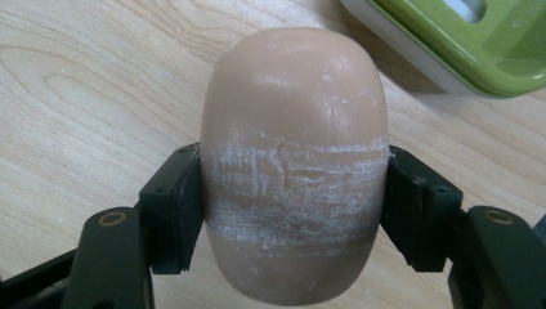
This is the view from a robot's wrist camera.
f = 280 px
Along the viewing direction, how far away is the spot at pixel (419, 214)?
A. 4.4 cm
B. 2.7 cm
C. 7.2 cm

C

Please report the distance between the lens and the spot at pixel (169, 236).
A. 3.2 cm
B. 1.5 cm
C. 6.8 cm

C

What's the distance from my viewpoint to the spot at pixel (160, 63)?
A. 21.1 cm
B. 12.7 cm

B

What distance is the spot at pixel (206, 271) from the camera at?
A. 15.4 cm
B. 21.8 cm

A

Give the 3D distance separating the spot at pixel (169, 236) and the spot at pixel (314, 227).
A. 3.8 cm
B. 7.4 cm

A

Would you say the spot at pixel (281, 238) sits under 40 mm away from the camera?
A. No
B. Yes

A

